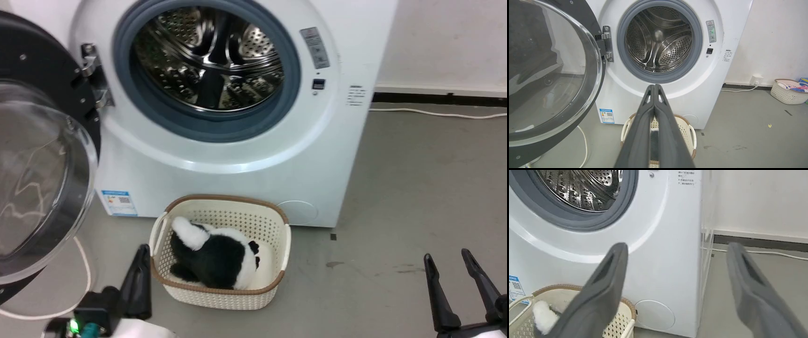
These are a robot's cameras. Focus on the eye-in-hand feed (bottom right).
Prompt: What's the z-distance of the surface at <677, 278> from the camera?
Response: That's 566 mm.

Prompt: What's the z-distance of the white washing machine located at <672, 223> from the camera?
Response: That's 490 mm.

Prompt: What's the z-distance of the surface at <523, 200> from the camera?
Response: That's 600 mm.

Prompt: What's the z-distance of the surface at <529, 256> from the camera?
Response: That's 674 mm.

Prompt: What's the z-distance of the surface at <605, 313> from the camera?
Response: That's 88 mm.

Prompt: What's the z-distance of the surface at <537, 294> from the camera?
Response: That's 663 mm.

